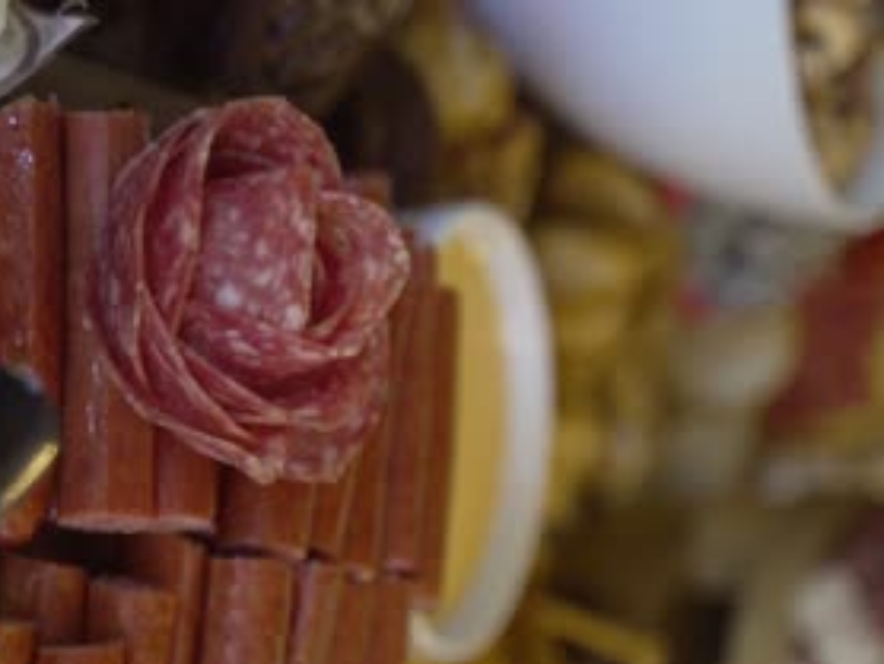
the pepperoni stick near (20, 262) z distance from camera: 476 millimeters
